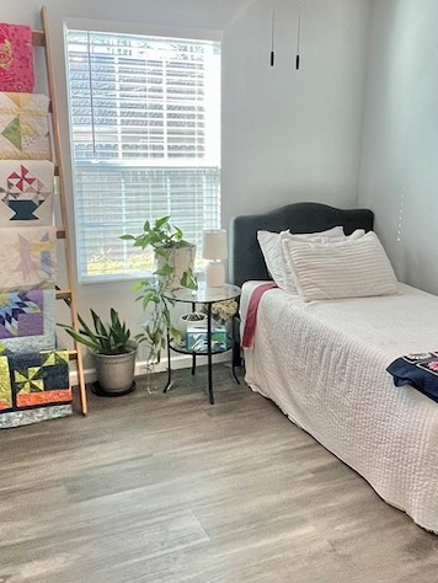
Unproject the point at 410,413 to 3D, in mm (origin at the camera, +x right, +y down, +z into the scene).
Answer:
(757, 484, 2279)

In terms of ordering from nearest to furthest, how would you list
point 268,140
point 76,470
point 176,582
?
point 176,582, point 76,470, point 268,140

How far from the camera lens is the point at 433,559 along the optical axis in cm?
211

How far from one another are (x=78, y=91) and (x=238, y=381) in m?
1.94

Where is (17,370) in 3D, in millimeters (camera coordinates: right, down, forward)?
(-1041, 414, 3100)

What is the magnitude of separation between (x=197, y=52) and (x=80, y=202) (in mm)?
1135

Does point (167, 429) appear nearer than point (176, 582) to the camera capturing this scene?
No

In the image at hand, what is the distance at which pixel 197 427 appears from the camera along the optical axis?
3106 millimetres

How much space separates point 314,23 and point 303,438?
2584 millimetres

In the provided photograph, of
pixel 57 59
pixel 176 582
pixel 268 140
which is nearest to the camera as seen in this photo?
pixel 176 582

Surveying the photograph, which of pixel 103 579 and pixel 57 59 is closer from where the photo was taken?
pixel 103 579

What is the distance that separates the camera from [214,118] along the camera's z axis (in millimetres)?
3662

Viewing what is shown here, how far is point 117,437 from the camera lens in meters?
3.01

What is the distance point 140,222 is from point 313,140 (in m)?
1.29

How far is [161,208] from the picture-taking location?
12.0 feet

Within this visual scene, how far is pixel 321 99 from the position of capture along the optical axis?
12.8 feet

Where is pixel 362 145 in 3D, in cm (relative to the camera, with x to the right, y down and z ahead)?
(100, -101, 408)

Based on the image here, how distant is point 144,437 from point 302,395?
84 centimetres

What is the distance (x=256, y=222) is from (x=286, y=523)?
6.47ft

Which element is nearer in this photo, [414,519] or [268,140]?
[414,519]

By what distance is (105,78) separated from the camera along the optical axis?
337 centimetres

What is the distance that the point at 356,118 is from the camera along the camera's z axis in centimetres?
404

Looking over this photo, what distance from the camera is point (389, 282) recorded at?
341 cm
